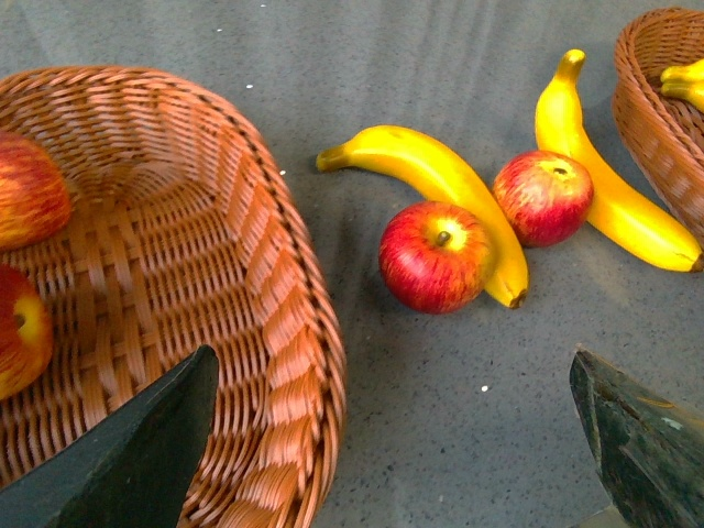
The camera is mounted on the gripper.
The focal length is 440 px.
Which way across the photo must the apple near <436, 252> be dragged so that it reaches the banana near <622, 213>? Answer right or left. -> right
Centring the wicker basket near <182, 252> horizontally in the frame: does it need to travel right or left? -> right
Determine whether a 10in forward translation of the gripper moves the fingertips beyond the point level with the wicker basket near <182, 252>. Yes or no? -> yes
